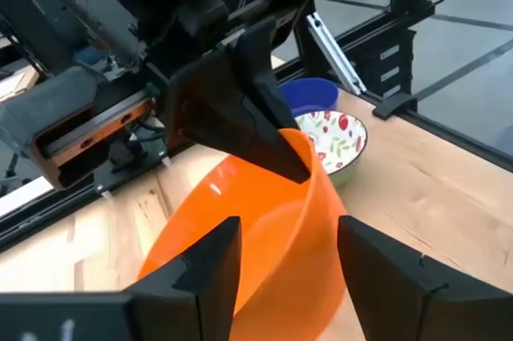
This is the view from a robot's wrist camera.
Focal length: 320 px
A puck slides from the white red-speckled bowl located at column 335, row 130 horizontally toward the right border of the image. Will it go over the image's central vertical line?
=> no
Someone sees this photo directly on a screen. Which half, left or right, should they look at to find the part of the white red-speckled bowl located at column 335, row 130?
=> right
